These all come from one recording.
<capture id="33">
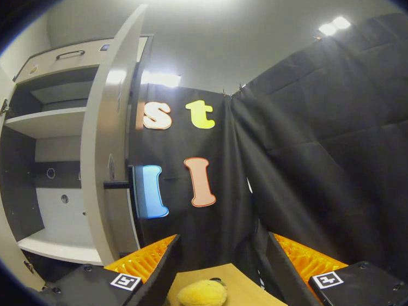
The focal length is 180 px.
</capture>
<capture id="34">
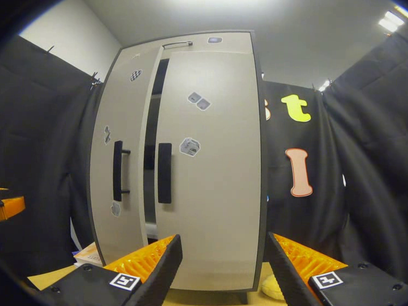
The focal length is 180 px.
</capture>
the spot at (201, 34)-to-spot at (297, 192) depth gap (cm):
27.2
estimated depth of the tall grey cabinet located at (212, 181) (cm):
38.0
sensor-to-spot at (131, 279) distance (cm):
6.5
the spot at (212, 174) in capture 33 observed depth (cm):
96.5
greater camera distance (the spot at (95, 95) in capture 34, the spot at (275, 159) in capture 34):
spot at (95, 95) in capture 34
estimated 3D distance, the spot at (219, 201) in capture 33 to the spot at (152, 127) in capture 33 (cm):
59.8
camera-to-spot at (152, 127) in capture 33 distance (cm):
92.0
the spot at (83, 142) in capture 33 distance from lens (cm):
13.9
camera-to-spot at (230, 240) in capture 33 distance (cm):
87.1
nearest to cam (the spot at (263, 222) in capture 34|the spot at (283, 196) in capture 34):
spot at (263, 222) in capture 34
